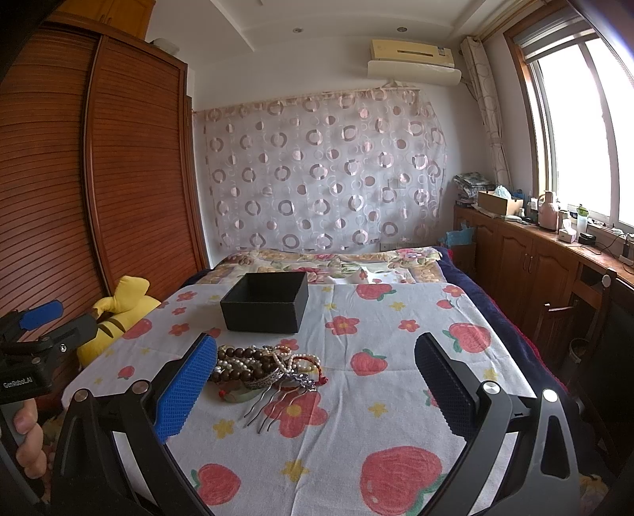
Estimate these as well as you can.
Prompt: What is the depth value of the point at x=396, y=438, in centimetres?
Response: Approx. 19.0 centimetres

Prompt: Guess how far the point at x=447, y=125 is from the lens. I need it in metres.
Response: Approx. 1.756 metres

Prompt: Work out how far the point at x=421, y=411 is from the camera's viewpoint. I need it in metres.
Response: Approx. 0.215 metres

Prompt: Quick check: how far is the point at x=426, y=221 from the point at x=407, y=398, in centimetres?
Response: Approx. 213.9 centimetres

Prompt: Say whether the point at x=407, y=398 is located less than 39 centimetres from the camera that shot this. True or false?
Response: True

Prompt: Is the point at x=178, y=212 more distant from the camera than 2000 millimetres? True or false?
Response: False

